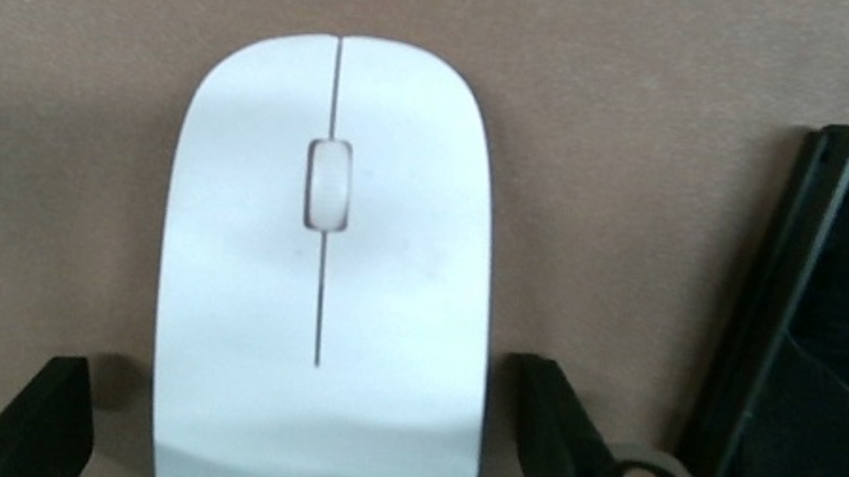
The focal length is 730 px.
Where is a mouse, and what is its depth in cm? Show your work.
Position in the image: (327, 285)
Edge pixels: (157, 306), (487, 306)
Size in the image = 487 - 157 = 330 px
Actual size ≈ 5.4 cm
Distance from the camera = focal length × actual size / size in the image = 730 × 5.4 / 330 = 11.9 cm
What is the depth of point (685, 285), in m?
0.14
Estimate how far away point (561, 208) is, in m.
0.14
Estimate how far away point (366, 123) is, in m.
0.12
